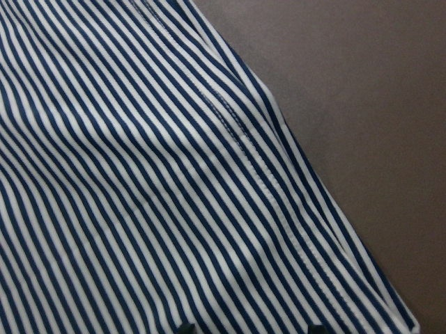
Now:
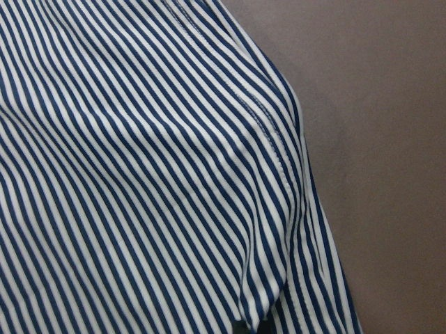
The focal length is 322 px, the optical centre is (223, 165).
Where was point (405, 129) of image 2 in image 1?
[380, 126]
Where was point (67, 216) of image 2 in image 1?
[23, 224]
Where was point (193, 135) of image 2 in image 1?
[157, 135]
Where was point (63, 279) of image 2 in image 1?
[17, 293]
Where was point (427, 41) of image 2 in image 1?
[403, 33]
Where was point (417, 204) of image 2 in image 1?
[394, 205]
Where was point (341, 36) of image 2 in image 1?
[314, 29]
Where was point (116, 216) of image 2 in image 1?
[75, 224]
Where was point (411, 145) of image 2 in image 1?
[387, 142]
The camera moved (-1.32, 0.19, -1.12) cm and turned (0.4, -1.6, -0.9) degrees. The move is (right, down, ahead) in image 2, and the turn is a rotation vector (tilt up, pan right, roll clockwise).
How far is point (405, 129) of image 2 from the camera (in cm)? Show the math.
Same point in image 1: (380, 126)
Lens distortion: small
With the camera's turn undone = (380, 126) rotated by (-0.4, 1.6, 0.9) degrees = (392, 130)
Shift in x = 392 - 405 = -13 px
Pixels from centre = 392 - 223 = 169 px
Depth = (focal length * move right - pixels from centre * move ahead) / shift = (322 * (-1.32) - 169 * (-1.12)) / (-13) = (-425.04 - (-189.28)) / (-13) = -235.76 / (-13) = 18.1 cm
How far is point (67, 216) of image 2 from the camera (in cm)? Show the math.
Same point in image 1: (23, 224)
Lens distortion: small
With the camera's turn undone = (23, 224) rotated by (-0.4, 1.6, 0.9) degrees = (34, 222)
Shift in x = 34 - 67 = -33 px
Pixels from centre = 34 - 223 = -189 px
Depth = (focal length * move right - pixels from centre * move ahead) / shift = (322 * (-1.32) - (-189) * (-1.12)) / (-33) = (-425.04 - 211.68) / (-33) = -636.72 / (-33) = 19.3 cm
